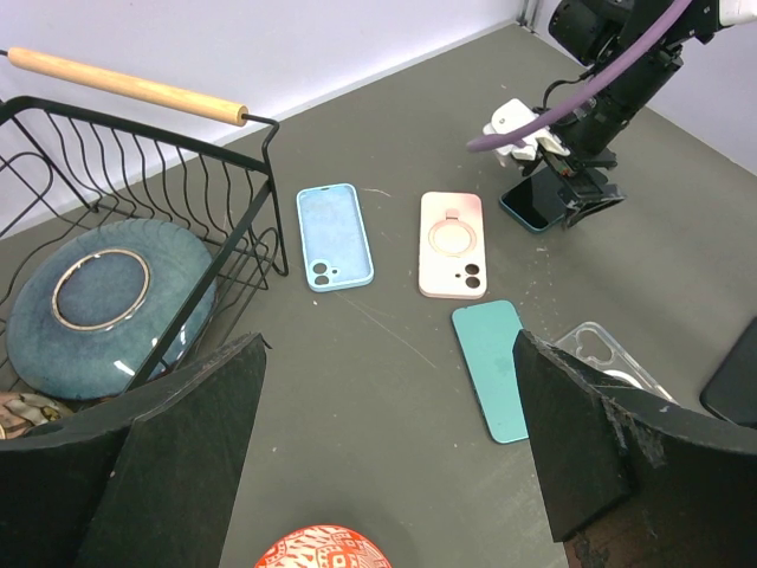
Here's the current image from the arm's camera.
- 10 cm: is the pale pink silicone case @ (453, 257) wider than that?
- No
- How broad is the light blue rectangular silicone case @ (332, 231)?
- 7.5 cm
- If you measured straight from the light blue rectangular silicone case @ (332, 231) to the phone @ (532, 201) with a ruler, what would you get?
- 25.5 cm
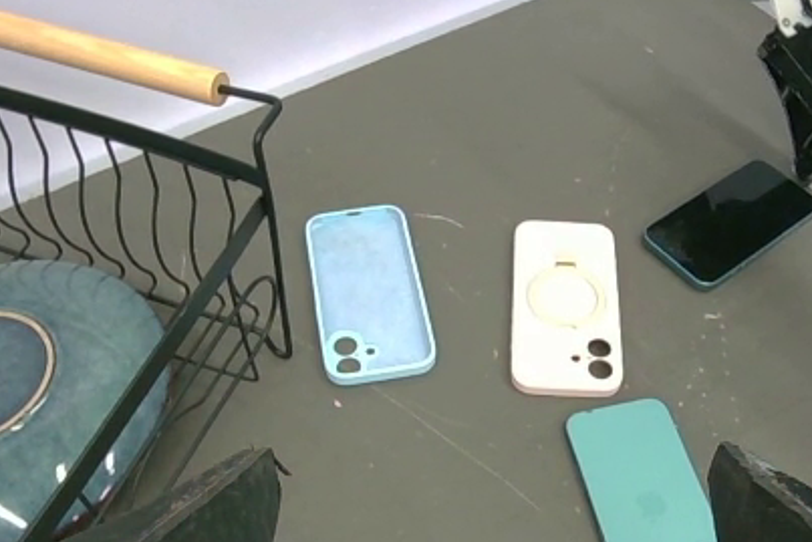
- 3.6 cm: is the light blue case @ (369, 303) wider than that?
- Yes
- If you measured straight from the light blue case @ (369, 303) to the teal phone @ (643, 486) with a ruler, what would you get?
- 23.0 cm
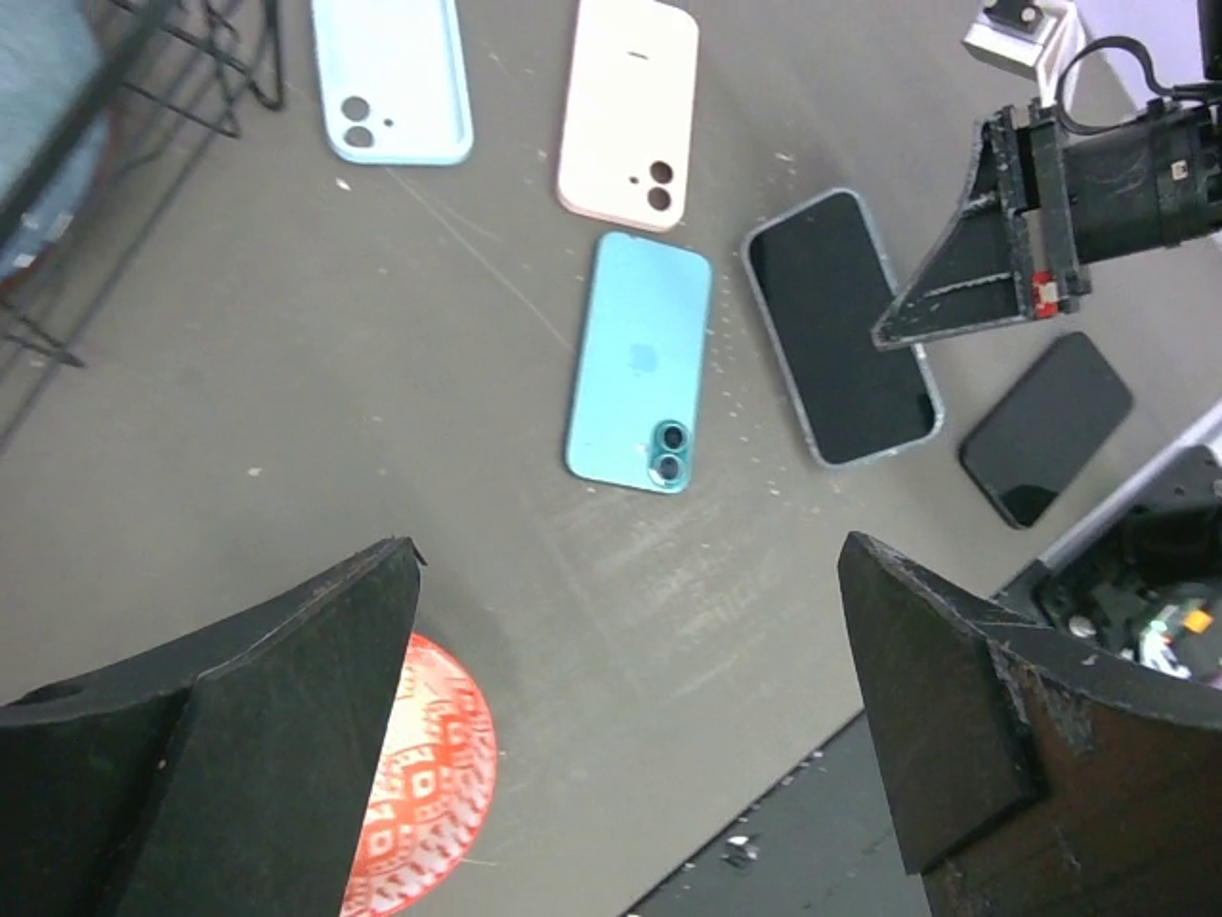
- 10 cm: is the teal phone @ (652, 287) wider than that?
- No
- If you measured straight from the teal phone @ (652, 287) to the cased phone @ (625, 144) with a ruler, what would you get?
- 8.8 cm
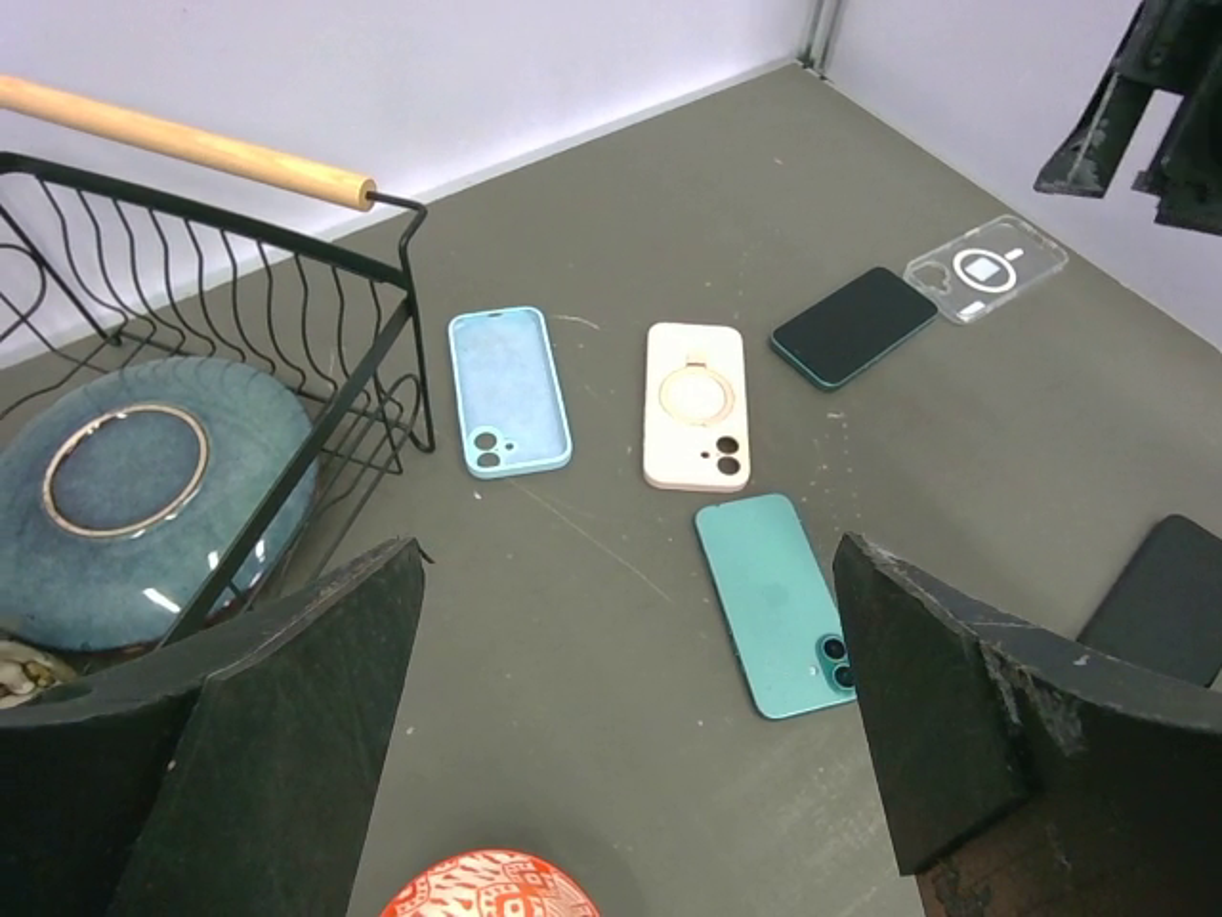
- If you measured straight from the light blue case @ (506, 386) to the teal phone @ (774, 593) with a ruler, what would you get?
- 24.9 cm
